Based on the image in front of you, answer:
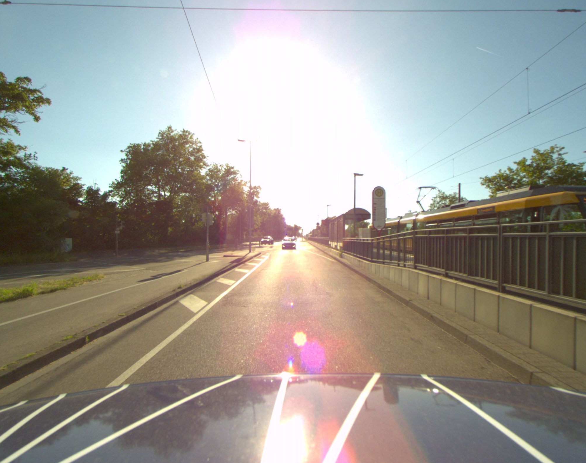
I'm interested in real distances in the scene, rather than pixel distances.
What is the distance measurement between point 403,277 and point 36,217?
2278 cm

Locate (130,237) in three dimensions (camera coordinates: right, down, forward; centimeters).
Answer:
(-2042, 84, 3295)

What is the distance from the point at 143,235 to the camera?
1312 inches

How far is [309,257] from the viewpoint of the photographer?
20.3 meters

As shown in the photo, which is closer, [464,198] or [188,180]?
[188,180]

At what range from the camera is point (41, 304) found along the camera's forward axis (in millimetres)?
6355

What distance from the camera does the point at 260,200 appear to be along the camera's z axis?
195ft

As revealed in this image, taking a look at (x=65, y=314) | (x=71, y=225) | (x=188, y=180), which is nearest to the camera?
(x=65, y=314)

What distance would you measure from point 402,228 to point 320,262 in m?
11.2

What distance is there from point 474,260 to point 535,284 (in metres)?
1.13

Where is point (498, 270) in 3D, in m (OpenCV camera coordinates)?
(2.88, 0.55, 3.82)

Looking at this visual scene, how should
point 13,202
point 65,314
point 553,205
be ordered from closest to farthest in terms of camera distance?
point 65,314, point 553,205, point 13,202

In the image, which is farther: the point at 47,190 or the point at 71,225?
the point at 71,225

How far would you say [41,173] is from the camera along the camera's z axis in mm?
18168

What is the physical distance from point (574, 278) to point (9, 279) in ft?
55.7

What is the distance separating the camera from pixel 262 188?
63630mm

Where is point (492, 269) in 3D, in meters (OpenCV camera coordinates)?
(2.90, 0.56, 3.95)

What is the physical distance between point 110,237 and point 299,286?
2806 cm

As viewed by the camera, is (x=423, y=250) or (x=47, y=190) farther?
(x=47, y=190)

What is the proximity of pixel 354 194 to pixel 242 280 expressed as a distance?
27.7 ft

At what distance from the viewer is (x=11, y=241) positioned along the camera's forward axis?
16907 mm

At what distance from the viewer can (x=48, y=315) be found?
5389 mm

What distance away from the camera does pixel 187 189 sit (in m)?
31.9
